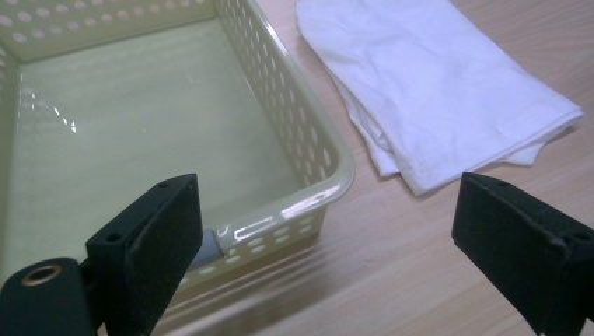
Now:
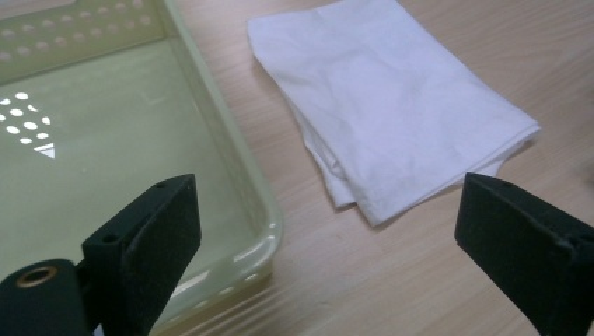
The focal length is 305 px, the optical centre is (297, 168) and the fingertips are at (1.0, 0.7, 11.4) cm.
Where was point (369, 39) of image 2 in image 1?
[412, 26]
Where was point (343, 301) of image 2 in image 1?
[388, 260]
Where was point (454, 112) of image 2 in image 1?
[496, 96]
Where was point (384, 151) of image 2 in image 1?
[428, 127]
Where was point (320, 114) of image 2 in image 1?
[366, 91]
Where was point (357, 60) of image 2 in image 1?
[401, 44]
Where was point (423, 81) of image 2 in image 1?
[465, 67]
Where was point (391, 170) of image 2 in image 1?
[435, 144]
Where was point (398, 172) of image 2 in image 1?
[441, 147]
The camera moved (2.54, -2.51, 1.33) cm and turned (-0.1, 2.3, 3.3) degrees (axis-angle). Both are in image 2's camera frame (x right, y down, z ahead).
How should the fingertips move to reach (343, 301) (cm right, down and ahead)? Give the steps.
In image 1: (388, 260)
Lens distortion: small
With the camera's turn undone = (388, 260) rotated by (0.1, -2.3, -3.3) degrees = (380, 253)
Disparity in y = 253 - 301 = -48 px
Pixels from centre = 253 - 168 = 85 px
Depth = (focal length · move down - pixels from centre · move ahead) / disparity = (305 · (-2.51) - 85 · 1.33) / (-48) = (-765.55 - 113.05) / (-48) = -878.6 / (-48) = 18.3 cm
Right of the camera = (x - centre x) · depth / focal length = (343 - 297) · 18.3 / 305 = 2.8 cm
Down from the camera = (y - centre y) · depth / focal length = (301 - 168) · 18.3 / 305 = 8.0 cm
From the fingertips = (right, down, depth) - fingertips = (2.8, 8.0, 18.3) - (1.0, 0.7, 11.4) = (1.8, 7.3, 6.9) cm
Between the fingers? no
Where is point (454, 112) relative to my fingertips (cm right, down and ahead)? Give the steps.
In image 1: (496, 96)
Lens distortion: small
With the camera's turn undone = (496, 96) rotated by (0.1, -2.3, -3.3) degrees = (475, 86)
Disparity in y = 86 - 112 = -26 px
Pixels from centre = 86 - 168 = -82 px
Depth = (focal length · move down - pixels from centre · move ahead) / disparity = (305 · (-2.51) - (-82) · 1.33) / (-26) = (-765.55 - (-109.06)) / (-26) = -656.49 / (-26) = 25.2 cm
Right of the camera = (x - centre x) · depth / focal length = (454 - 297) · 25.2 / 305 = 13.0 cm
Down from the camera = (y - centre y) · depth / focal length = (112 - 168) · 25.2 / 305 = -4.6 cm
From the fingertips = (right, down, depth) - fingertips = (13.0, -4.6, 25.2) - (1.0, 0.7, 11.4) = (12.0, -5.3, 13.8) cm
Between the fingers? no
